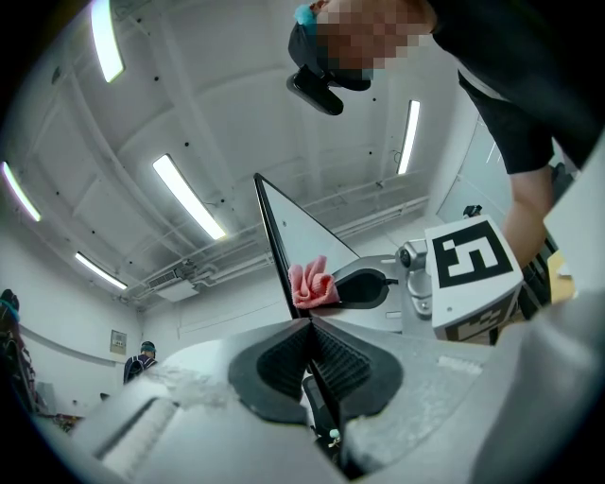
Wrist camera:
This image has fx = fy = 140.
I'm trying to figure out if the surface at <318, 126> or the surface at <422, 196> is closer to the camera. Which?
The surface at <318, 126>.
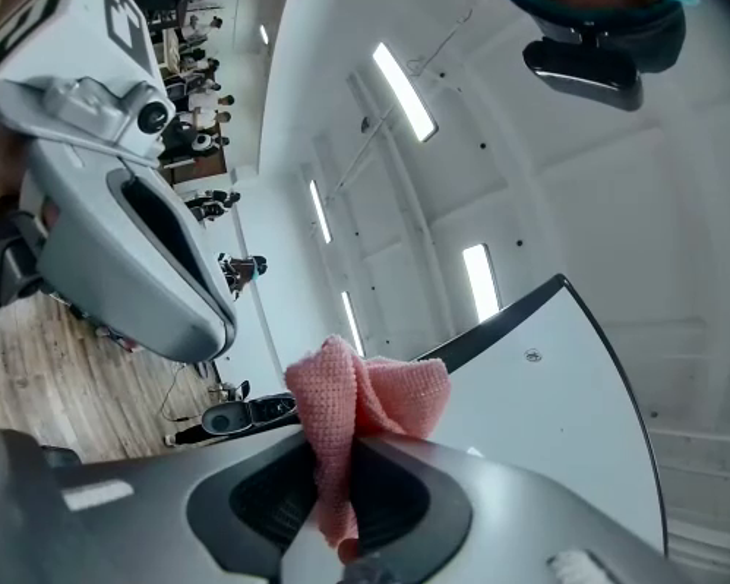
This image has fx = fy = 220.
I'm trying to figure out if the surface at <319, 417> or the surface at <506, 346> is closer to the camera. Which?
The surface at <319, 417>.
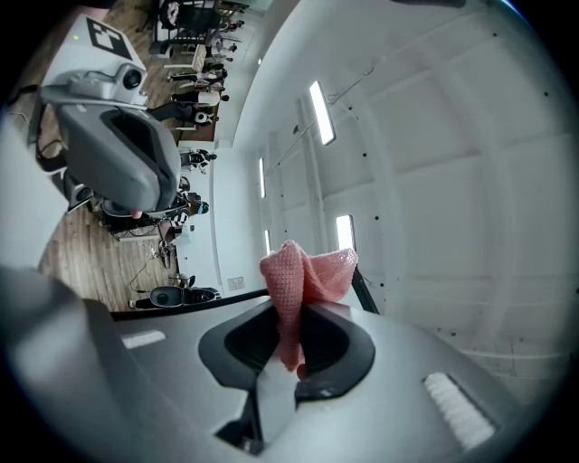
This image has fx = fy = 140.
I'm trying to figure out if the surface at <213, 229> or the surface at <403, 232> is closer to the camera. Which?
The surface at <403, 232>.
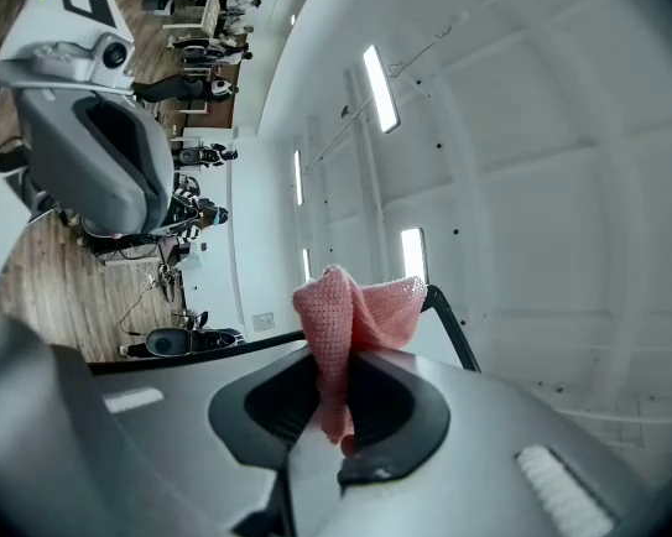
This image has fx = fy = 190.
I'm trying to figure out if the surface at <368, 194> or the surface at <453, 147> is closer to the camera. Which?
The surface at <453, 147>.
